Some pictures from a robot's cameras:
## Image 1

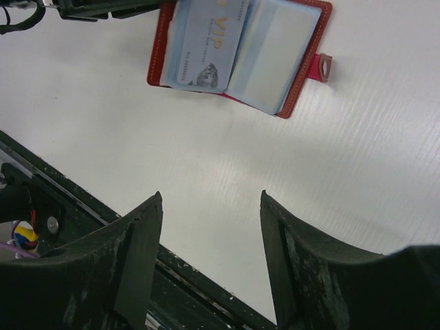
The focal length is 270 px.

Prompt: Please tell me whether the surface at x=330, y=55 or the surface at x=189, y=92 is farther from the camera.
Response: the surface at x=189, y=92

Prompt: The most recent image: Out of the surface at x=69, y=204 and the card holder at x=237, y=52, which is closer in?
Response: the card holder at x=237, y=52

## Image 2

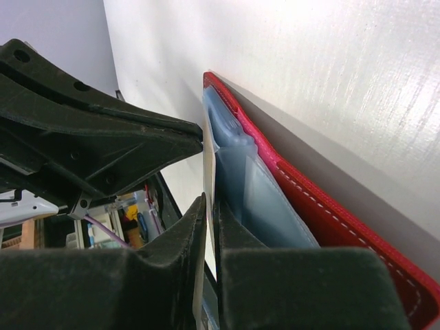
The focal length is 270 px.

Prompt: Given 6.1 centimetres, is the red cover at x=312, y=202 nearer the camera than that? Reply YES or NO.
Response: NO

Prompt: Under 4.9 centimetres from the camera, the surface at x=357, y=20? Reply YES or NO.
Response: NO

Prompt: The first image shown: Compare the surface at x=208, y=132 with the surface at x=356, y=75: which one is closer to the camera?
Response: the surface at x=356, y=75

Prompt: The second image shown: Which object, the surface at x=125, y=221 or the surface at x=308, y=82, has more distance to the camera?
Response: the surface at x=125, y=221

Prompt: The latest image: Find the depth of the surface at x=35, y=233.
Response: 206.1 centimetres

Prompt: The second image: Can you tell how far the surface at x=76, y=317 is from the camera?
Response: 3.0 centimetres

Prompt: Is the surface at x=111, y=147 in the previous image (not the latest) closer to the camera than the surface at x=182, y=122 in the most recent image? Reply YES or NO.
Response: NO

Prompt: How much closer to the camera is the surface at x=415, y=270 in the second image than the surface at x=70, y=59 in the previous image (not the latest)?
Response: 33.4 centimetres

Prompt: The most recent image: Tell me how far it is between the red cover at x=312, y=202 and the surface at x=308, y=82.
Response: 4.3 centimetres

